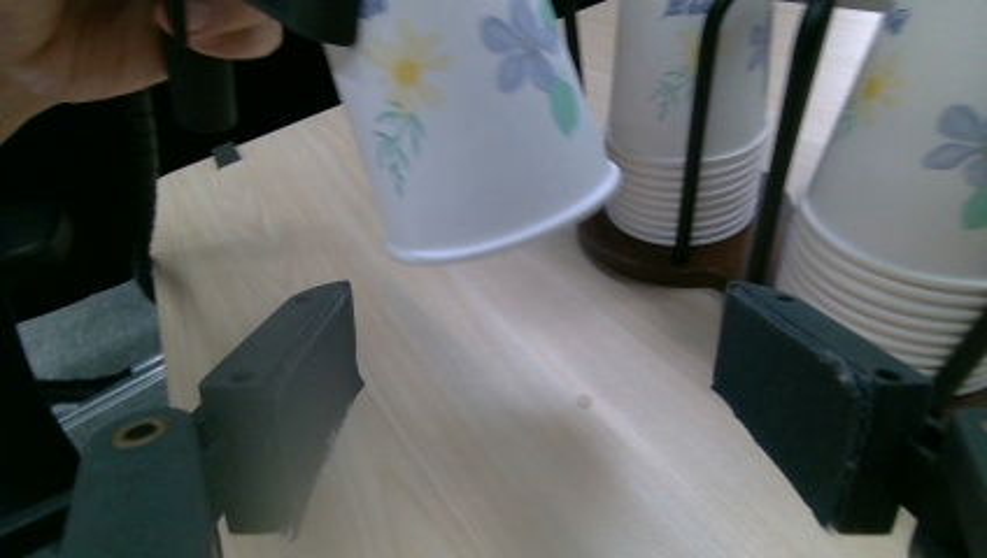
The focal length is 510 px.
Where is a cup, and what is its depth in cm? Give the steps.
Location: (478, 133)
Endpoints: (362, 149), (579, 80)
Apparent span = √((579 − 362)² + (149 − 80)²) = 228 px
Physical span ≈ 5.7 cm
Distance = focal length × physical span ÷ apparent span = 510 × 5.7 ÷ 228 = 12.8 cm
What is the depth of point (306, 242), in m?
0.318
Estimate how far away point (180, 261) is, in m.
0.326
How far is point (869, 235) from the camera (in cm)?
14.4
